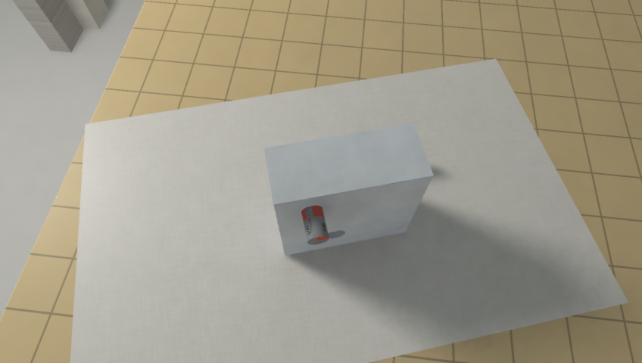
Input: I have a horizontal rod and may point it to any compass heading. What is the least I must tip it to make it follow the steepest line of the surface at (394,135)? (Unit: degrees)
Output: 0 deg
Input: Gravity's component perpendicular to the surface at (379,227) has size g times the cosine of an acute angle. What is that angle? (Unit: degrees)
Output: 90 deg
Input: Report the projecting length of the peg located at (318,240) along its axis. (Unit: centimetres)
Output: 2 cm
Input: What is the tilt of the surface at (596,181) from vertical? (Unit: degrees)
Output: 90 deg
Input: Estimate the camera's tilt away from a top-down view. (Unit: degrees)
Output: 28 deg
